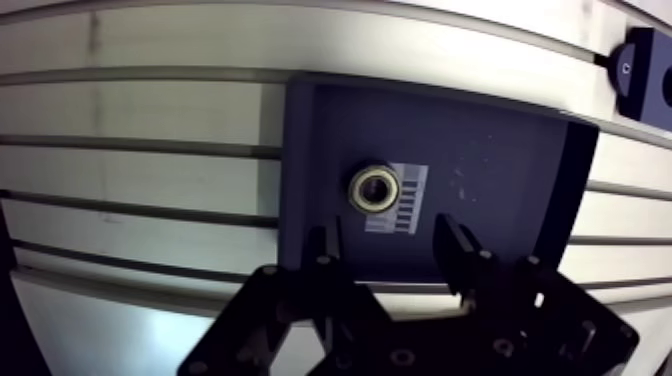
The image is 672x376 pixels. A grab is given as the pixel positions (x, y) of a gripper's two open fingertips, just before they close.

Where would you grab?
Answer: [[339, 164], [401, 212]]

